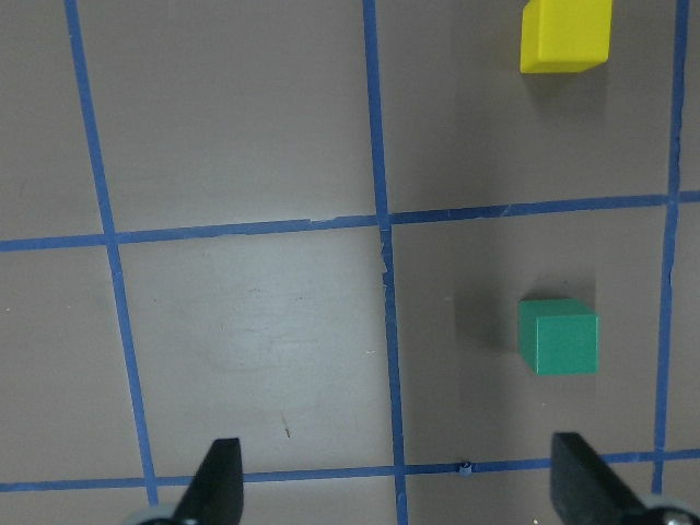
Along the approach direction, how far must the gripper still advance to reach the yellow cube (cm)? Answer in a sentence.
Along the tool axis, the yellow cube sits beyond the tool tip by 22.0cm.
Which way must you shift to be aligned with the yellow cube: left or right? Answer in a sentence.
To reach the yellow cube, the hand has to go right.
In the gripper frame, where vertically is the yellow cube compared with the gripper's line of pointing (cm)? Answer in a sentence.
The vertical component of the yellow cube's offset from the gripper axis, in the wrist image, is 19.7cm up.
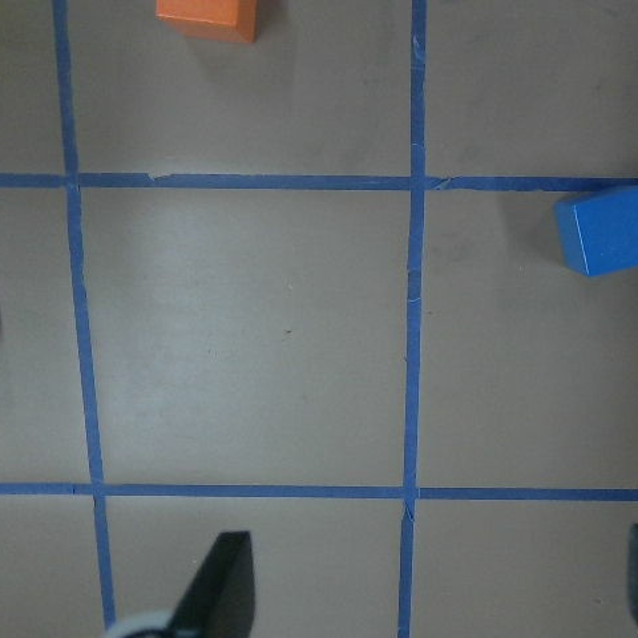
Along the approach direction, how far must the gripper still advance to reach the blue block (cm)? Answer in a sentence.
Along the tool axis, the blue block sits beyond the tool tip by 24.9cm.
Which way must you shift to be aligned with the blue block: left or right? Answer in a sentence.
To reach the blue block, the hand has to go right.
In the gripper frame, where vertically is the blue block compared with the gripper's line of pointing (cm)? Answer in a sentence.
The vertical component of the blue block's offset from the gripper axis, in the wrist image, is 8.7cm up.
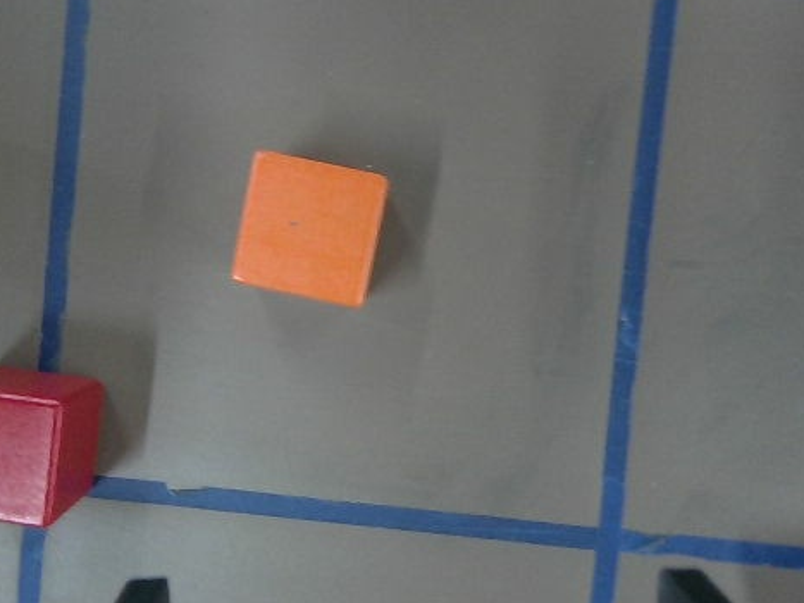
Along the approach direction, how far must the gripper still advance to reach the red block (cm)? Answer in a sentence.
Along the tool axis, the red block sits beyond the tool tip by 13.7cm.
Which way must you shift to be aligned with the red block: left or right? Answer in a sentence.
To reach the red block, the hand has to go left.
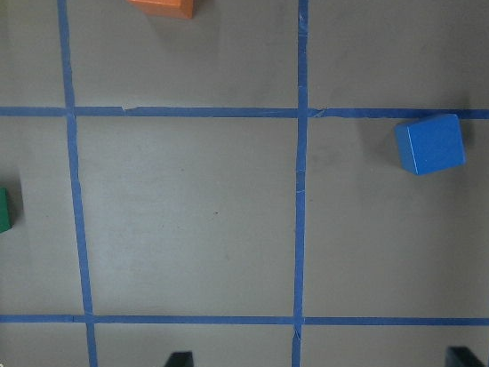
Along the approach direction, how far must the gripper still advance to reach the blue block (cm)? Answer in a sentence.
Along the tool axis, the blue block sits beyond the tool tip by 24.8cm.
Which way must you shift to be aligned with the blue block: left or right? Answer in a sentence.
To reach the blue block, the hand has to go right.
